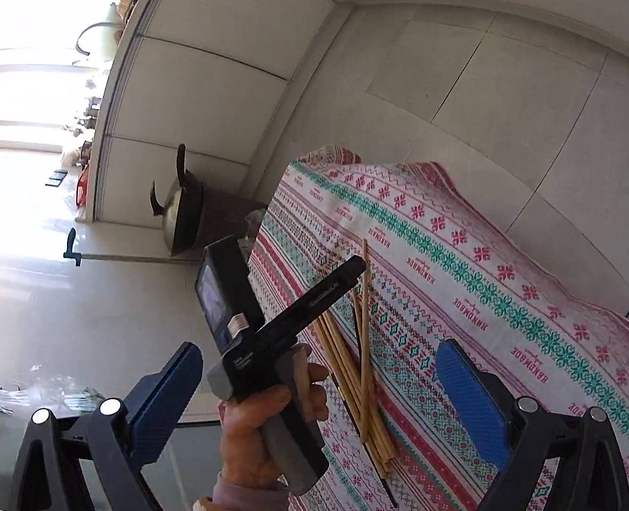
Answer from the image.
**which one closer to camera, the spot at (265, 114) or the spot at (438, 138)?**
the spot at (438, 138)

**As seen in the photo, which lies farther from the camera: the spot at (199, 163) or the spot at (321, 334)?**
the spot at (199, 163)

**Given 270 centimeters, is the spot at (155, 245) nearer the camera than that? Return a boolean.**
true

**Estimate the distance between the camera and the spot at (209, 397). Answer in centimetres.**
roughly 64.0 centimeters

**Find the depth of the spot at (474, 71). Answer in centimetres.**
roughly 47.6 centimeters

